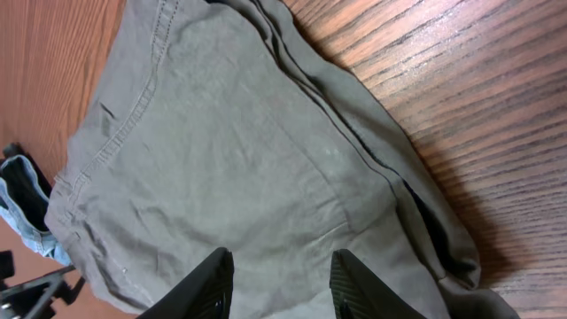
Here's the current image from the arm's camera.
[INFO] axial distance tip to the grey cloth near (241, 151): 0.113m
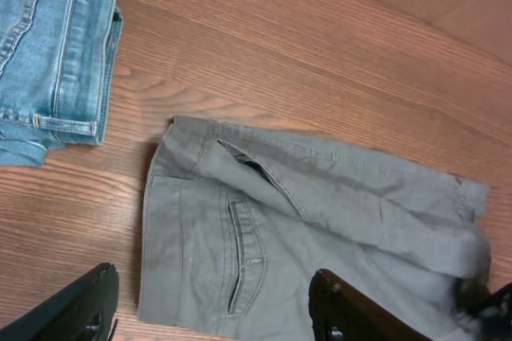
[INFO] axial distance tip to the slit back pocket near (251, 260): 0.196m
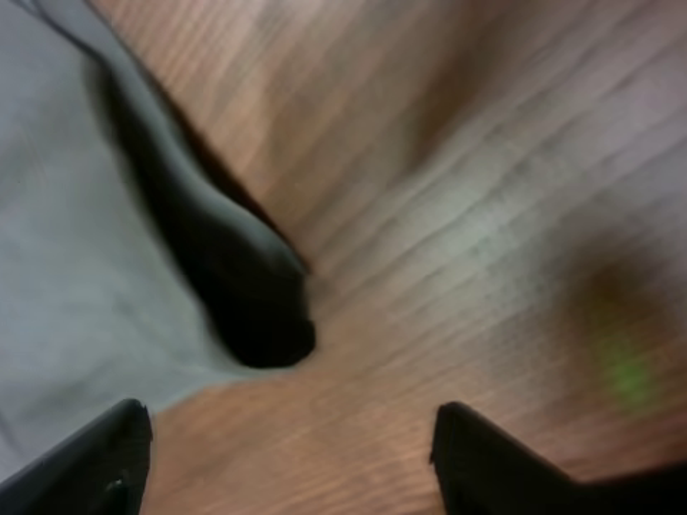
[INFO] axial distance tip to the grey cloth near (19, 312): 0.095m
